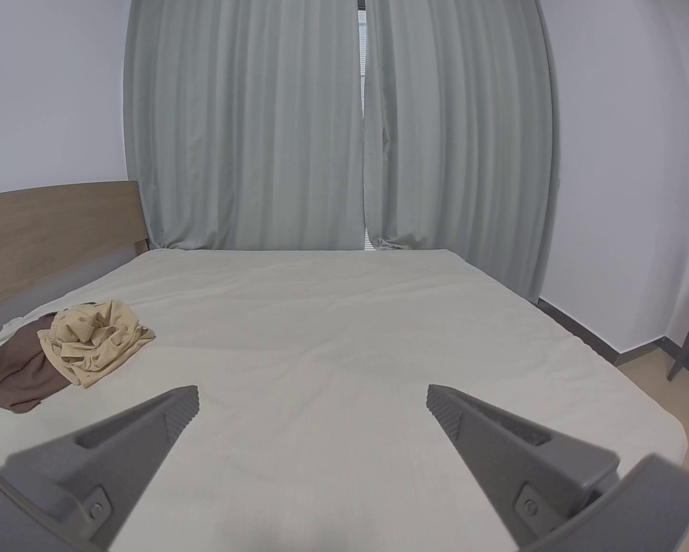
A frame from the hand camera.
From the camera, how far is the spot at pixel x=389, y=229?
about 1476 mm
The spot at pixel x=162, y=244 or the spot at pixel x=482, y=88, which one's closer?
the spot at pixel x=482, y=88
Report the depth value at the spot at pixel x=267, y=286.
about 905 mm
